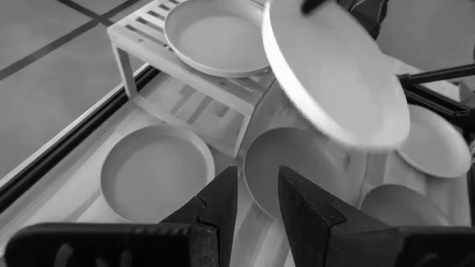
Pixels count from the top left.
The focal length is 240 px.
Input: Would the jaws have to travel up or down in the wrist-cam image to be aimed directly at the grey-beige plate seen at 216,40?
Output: up
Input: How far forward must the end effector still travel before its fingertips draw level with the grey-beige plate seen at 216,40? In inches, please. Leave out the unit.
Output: 12.2
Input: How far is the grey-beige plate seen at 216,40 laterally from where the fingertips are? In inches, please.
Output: left: 1.9
